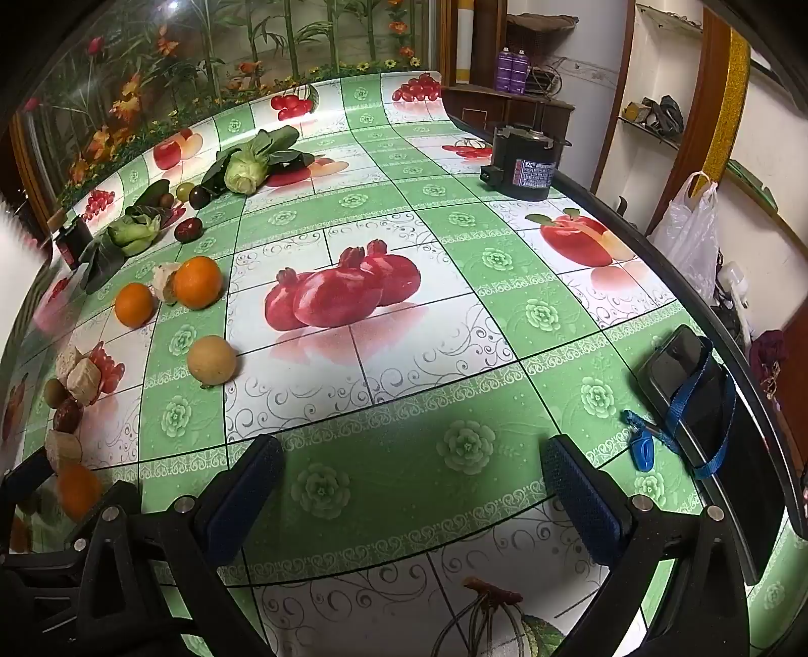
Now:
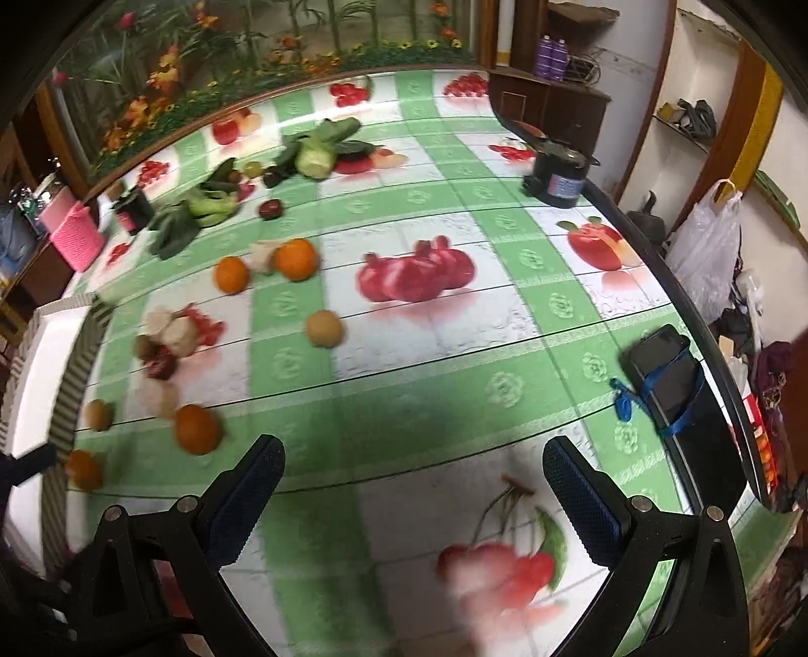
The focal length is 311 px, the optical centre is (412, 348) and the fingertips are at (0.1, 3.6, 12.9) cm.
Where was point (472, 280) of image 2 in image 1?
[416, 291]
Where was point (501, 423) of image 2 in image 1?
[463, 500]
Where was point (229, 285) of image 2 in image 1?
[126, 317]
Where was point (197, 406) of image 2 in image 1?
[86, 468]
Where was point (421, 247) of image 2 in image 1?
[349, 256]
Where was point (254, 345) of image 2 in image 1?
[147, 392]
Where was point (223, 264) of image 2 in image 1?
[123, 292]
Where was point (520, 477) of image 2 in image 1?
[496, 581]
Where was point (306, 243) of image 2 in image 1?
[207, 262]
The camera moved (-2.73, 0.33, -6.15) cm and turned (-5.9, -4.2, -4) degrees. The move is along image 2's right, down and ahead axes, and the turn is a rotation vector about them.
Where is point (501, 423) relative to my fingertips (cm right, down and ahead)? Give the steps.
Match in image 1: (463, 500)
Lens distortion: too large to triangulate
Depth by eye ≈ 16.6 cm
Right of the camera ≈ 5.0 cm
Down from the camera ≈ 4.2 cm
Offset = (right, down, depth) − fingertips = (5.0, 4.2, 16.6) − (0.1, 3.6, 12.9) = (4.9, 0.6, 3.7) cm
Between the fingers? no
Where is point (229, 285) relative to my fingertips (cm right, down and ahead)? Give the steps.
Match in image 1: (126, 317)
Lens distortion: too large to triangulate
Depth by eye ≈ 20.6 cm
Right of the camera ≈ -14.1 cm
Down from the camera ≈ -4.8 cm
Offset = (right, down, depth) − fingertips = (-14.1, -4.8, 20.6) − (0.1, 3.6, 12.9) = (-14.2, -8.4, 7.7) cm
Between the fingers? no
